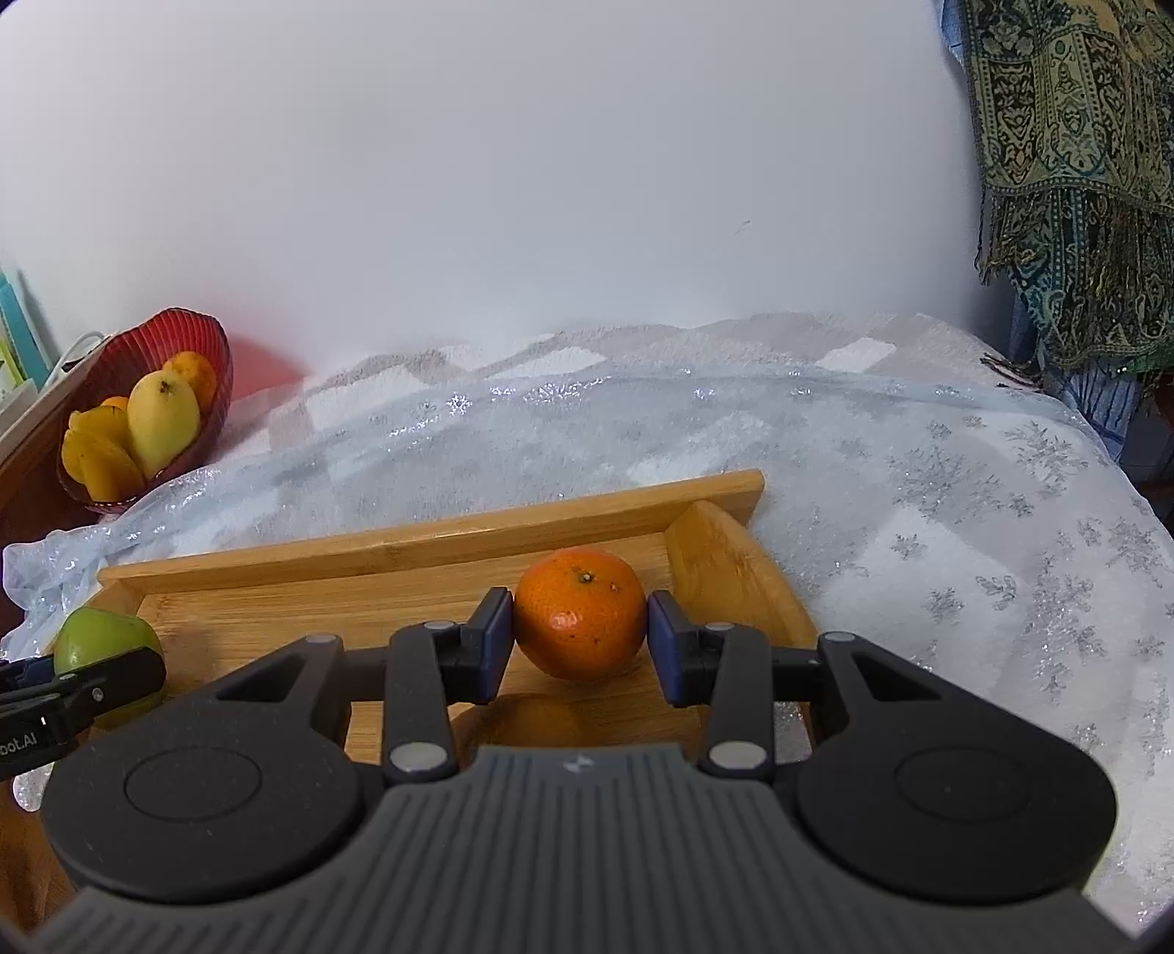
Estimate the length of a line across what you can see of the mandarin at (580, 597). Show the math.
Real span ≈ 3.7 cm
Endpoints: (580, 547), (580, 681)
Apparent span = 681 - 547 = 134 px
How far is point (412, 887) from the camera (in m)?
0.036
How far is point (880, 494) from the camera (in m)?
0.232
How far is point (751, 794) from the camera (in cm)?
4.9
